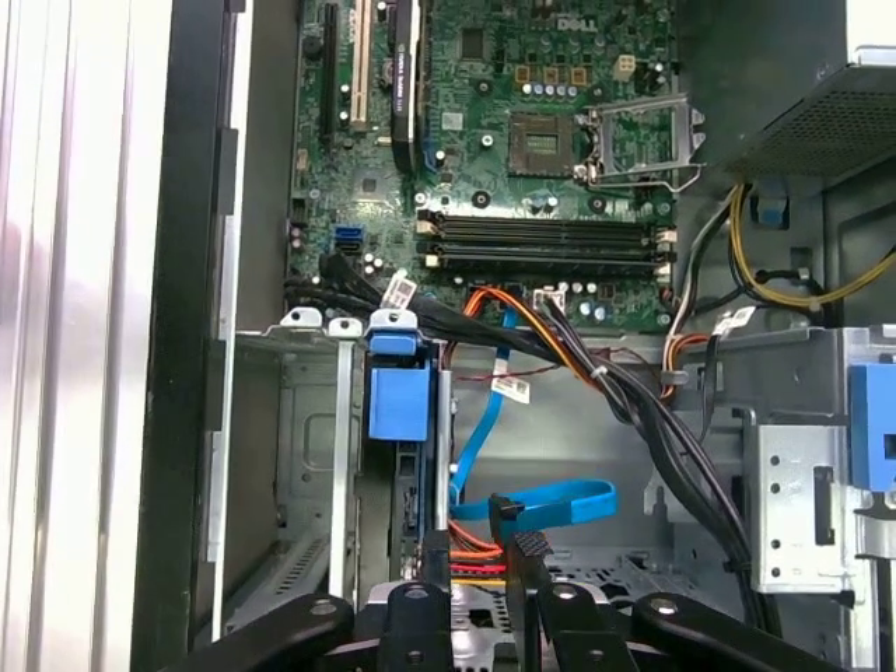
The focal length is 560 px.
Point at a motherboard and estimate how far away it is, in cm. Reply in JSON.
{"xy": [486, 140], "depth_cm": 35.5}
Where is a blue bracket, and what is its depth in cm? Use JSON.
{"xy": [872, 381], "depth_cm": 19.7}
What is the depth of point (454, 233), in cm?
34.3
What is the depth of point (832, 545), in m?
0.201
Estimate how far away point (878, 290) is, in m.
0.310
